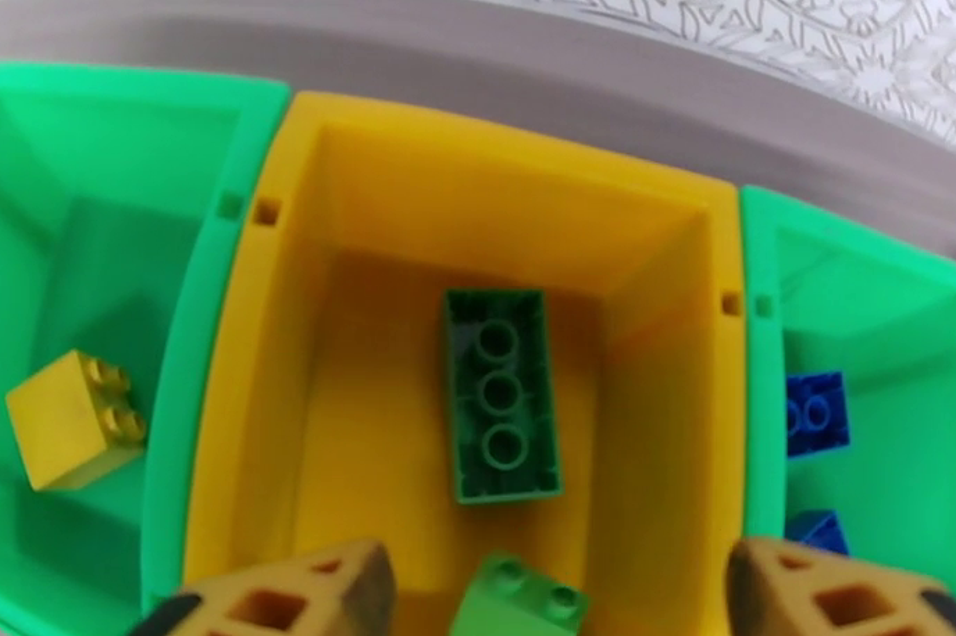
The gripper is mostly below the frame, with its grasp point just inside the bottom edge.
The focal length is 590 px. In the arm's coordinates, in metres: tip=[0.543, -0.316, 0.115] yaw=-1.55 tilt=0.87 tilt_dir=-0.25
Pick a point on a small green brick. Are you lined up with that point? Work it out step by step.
Small green brick: at (517, 615)
Where the gripper would land, going straight down: (464, 533)
Offset right in the picture ≈ 0.011 m
Offset up in the picture ≈ -0.023 m
Picture right, in the arm's axes = (cos(yaw), sin(yaw)) = (cos(-1.55), sin(-1.55)) = (0.021, -1.000)
Picture up, in the arm's axes = (-sin(yaw), cos(yaw)) = (1.000, 0.021)
Move = offset right * picture right + offset up * picture up = 0.011 * (0.021, -1.000) + (-0.023) * (1.000, 0.021) = (-0.023, -0.011) m
New position = tip + move = (0.543, -0.316) + (-0.023, -0.011) = (0.520, -0.327) m
Length of the move = sqrt((-0.023)^2 + (-0.011)^2) = 0.025 m
Lined up (within 0.02 m)? 0.025 >= 0.02, so no
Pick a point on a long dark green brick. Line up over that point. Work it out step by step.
Long dark green brick: at (502, 395)
Where the gripper would land, going straight down: (464, 533)
Offset right in the picture ≈ 0.008 m
Offset up in the picture ≈ 0.045 m
Picture right, in the arm's axes = (cos(yaw), sin(yaw)) = (cos(-1.55), sin(-1.55)) = (0.021, -1.000)
Picture up, in the arm's axes = (-sin(yaw), cos(yaw)) = (1.000, 0.021)
Move = offset right * picture right + offset up * picture up = 0.008 * (0.021, -1.000) + 0.045 * (1.000, 0.021) = (0.045, -0.007) m
New position = tip + move = (0.543, -0.316) + (0.045, -0.007) = (0.588, -0.323) m
Length of the move = sqrt(0.045^2 + (-0.007)^2) = 0.046 m
Lined up to begin with (within 0.02 m)? 0.046 >= 0.02, so no
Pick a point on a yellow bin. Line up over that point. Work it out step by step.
Yellow bin: at (382, 192)
Where the gripper would land, going straight down: (464, 533)
Offset right in the picture ≈ -0.034 m
Offset up in the picture ≈ 0.093 m
Picture right, in the arm's axes = (cos(yaw), sin(yaw)) = (cos(-1.55), sin(-1.55)) = (0.021, -1.000)
Picture up, in the arm's axes = (-sin(yaw), cos(yaw)) = (1.000, 0.021)
Move = offset right * picture right + offset up * picture up = -0.034 * (0.021, -1.000) + 0.093 * (1.000, 0.021) = (0.092, 0.036) m
New position = tip + move = (0.543, -0.316) + (0.092, 0.036) = (0.635, -0.280) m
Length of the move = sqrt(0.092^2 + 0.036^2) = 0.099 m
Lined up to begin with (within 0.02 m)? 0.099 >= 0.02, so no
